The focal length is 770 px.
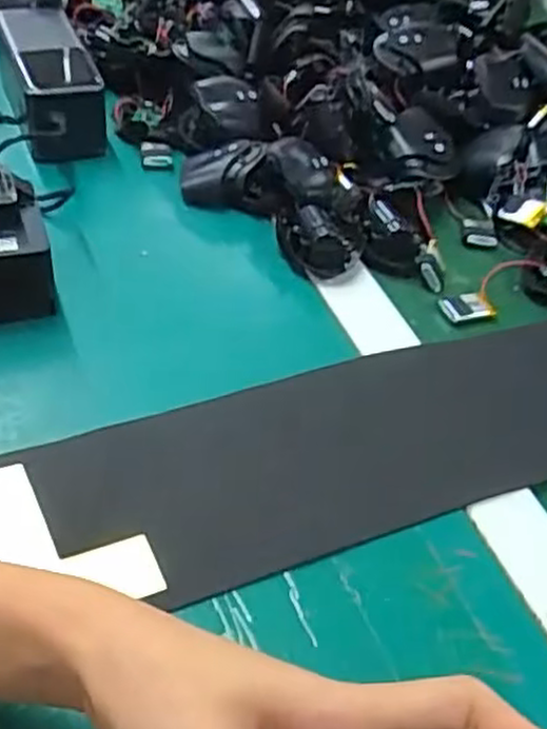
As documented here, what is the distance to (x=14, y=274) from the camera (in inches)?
16.50

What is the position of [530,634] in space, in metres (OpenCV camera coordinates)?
(0.114, 0.121, 0.337)

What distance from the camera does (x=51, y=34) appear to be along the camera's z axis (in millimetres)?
598

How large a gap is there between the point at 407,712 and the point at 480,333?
1.095 ft

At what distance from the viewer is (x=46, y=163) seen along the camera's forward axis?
1.815 ft

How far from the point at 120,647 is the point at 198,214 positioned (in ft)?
1.227

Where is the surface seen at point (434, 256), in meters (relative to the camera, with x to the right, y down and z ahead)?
(0.102, -0.065, 0.530)

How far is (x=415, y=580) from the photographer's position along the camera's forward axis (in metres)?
0.343

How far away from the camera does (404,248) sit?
1.731 feet

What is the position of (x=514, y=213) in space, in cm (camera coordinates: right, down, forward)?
(16.0, -9.6, 56.3)

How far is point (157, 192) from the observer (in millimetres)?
550

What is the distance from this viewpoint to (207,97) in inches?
21.60

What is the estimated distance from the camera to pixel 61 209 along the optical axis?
1.663 feet

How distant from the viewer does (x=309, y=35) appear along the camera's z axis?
2.119ft

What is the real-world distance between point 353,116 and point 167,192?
14.3 cm
